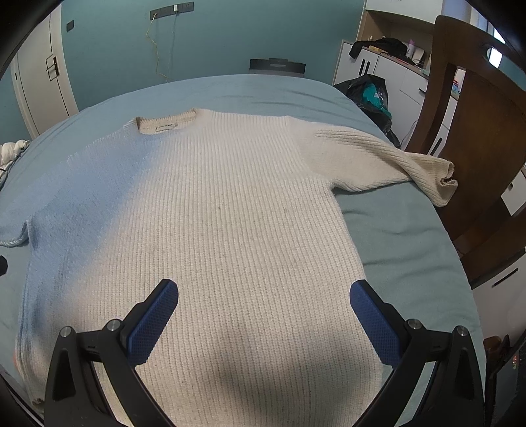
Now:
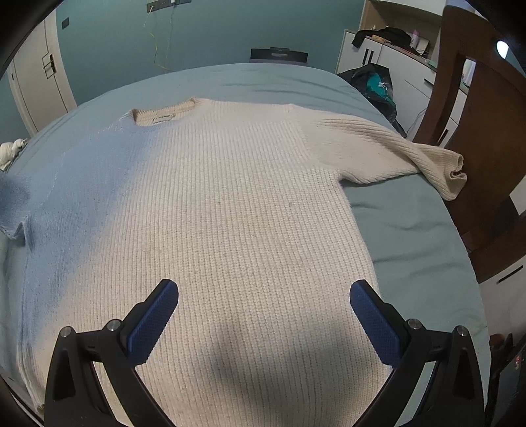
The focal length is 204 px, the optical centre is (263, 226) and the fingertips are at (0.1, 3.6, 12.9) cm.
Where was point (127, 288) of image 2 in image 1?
[131, 286]
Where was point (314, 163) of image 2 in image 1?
[308, 172]
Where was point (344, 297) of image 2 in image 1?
[335, 296]
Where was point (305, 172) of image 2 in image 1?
[300, 181]
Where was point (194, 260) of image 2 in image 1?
[195, 260]
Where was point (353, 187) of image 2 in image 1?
[346, 194]
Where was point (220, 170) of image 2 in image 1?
[221, 179]
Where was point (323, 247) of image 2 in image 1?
[315, 250]
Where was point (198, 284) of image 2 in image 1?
[199, 283]
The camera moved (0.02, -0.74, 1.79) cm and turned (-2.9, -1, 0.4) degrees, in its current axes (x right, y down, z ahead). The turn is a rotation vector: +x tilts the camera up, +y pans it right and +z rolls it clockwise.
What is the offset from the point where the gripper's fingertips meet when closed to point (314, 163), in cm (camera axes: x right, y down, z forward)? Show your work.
Match in image 1: (308, 172)
Lens distortion: small
Without the rotation = (308, 172) rotated by (2.9, 1, -0.4) degrees = (312, 160)
Shift in y = 160 − 163 = -3 px, too small to triangulate
Depth ≈ 28.8 cm
Right of the camera ≈ 7.6 cm
Down from the camera ≈ -9.5 cm
From the fingertips = (right, down, depth) − fingertips = (7.6, -9.5, 28.8) − (0.1, 3.6, 12.9) = (7.5, -13.1, 15.9) cm
Between the fingers? no
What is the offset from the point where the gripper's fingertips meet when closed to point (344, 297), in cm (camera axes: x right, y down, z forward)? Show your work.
Match in image 1: (335, 296)
Lens distortion: too large to triangulate
Depth ≈ 19.1 cm
Right of the camera ≈ 8.3 cm
Down from the camera ≈ 7.3 cm
From the fingertips = (right, down, depth) − fingertips = (8.3, 7.3, 19.1) − (0.1, 3.6, 12.9) = (8.2, 3.7, 6.2) cm
Between the fingers? no
